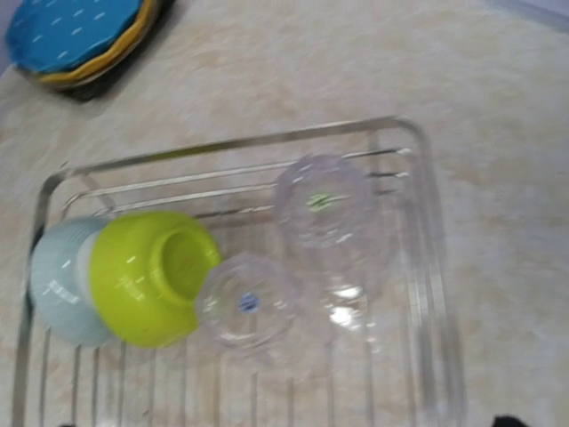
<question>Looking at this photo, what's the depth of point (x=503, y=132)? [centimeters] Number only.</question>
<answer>40.0</answer>
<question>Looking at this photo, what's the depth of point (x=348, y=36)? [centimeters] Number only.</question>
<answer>48.1</answer>
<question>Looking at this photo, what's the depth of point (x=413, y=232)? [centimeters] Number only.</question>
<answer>38.7</answer>
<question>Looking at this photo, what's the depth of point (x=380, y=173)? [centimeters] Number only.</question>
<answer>41.3</answer>
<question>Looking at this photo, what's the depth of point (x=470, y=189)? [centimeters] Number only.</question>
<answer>38.8</answer>
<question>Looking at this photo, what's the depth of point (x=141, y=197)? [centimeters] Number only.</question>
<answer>46.3</answer>
